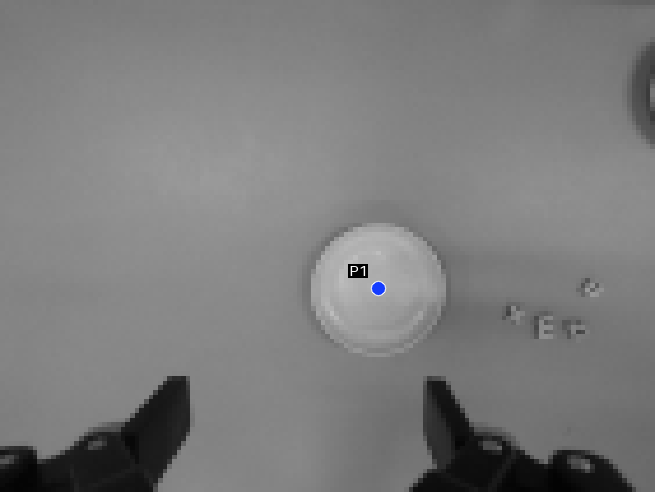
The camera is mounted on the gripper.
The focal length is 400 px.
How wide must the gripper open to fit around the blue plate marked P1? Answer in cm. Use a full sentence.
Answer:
Width-wise, the blue plate marked P1 comes in at 20.0 cm.
